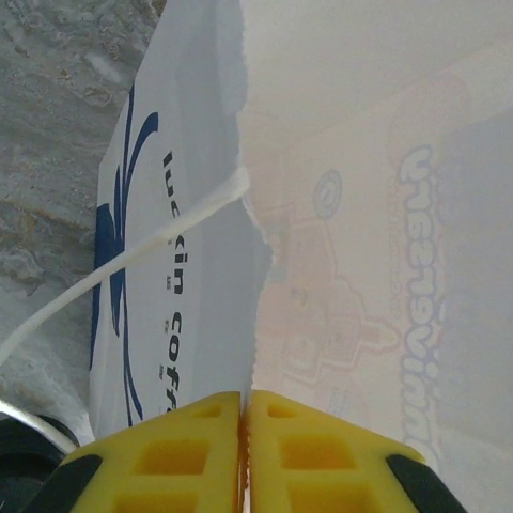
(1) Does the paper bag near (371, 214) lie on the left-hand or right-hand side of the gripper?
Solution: right
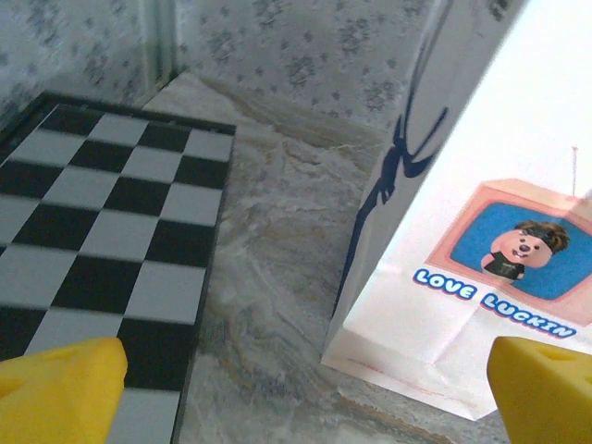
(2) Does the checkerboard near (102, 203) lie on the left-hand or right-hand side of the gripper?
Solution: left
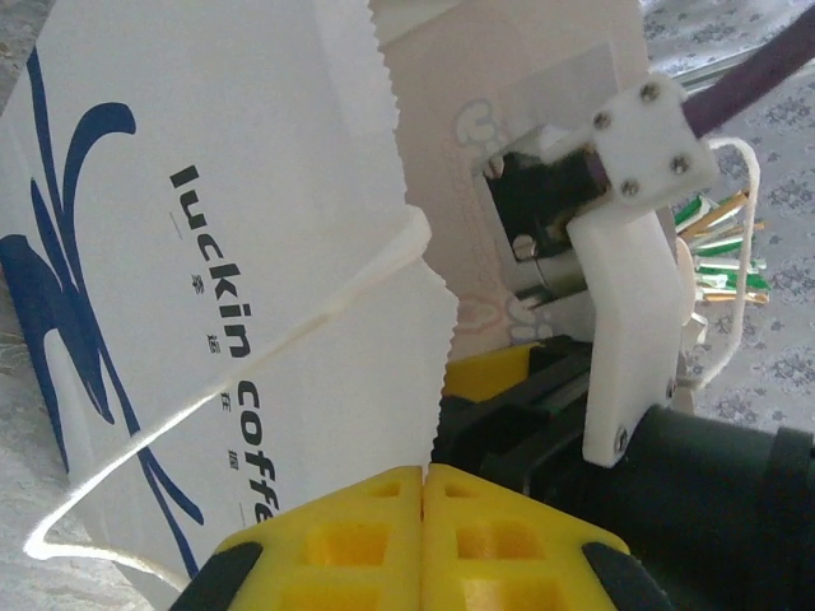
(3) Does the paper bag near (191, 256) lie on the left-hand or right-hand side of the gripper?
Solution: left
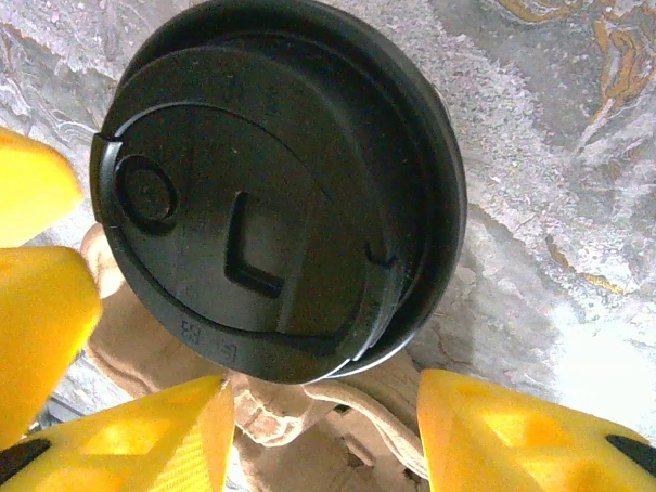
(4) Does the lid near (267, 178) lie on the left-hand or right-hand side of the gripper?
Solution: left
